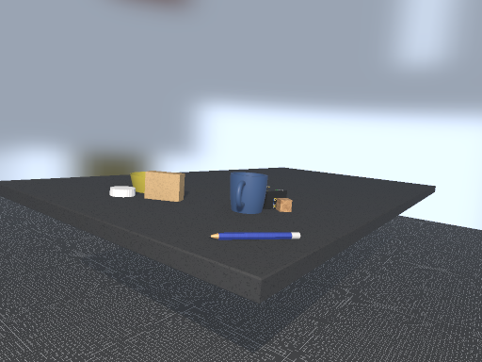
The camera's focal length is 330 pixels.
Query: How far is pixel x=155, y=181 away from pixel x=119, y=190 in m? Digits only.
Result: 0.08
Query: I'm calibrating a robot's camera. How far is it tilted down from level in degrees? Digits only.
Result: 7
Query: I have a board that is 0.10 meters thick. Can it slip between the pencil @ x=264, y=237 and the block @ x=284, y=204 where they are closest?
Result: yep
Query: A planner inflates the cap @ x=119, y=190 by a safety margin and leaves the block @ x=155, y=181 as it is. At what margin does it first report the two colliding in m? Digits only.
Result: 0.03
